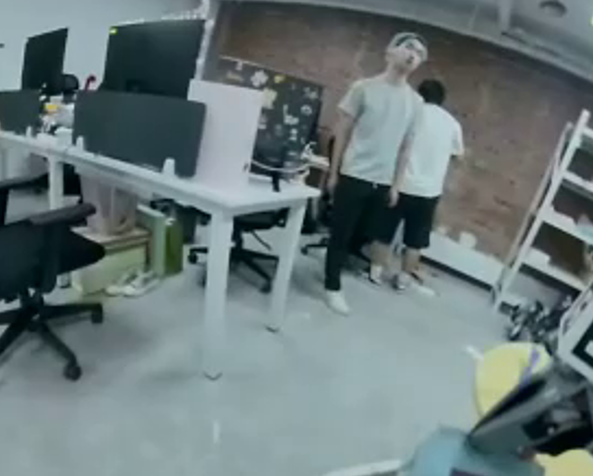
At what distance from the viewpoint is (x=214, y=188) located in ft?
3.740

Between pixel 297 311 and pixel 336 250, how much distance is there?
499 mm

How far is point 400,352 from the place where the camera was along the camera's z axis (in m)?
1.751

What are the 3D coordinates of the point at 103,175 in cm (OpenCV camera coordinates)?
(-81.5, -28.8, 141.0)

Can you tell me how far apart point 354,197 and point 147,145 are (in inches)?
50.83

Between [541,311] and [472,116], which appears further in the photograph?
[472,116]

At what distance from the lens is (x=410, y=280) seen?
277.4cm

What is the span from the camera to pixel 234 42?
448.9cm

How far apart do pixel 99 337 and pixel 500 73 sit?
4.025 metres

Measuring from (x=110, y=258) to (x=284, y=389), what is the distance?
1206 millimetres

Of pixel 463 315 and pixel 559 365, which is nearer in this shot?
pixel 559 365

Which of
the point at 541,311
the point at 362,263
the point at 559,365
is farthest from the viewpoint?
the point at 362,263

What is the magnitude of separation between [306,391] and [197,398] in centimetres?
45.9

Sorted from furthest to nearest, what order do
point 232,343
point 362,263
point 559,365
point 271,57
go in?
point 271,57 > point 362,263 > point 232,343 > point 559,365

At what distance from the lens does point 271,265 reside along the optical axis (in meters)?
2.545

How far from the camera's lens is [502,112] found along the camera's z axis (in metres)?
3.066

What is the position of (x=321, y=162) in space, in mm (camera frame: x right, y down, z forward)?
(239, -762, 3435)

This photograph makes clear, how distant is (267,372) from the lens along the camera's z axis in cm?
141.8

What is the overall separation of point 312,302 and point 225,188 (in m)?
1.208

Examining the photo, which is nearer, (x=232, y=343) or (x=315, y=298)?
(x=232, y=343)

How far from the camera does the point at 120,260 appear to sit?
186.4 cm

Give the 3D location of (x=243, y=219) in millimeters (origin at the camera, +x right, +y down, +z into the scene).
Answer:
(-306, -109, 1986)

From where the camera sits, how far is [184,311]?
5.819 feet
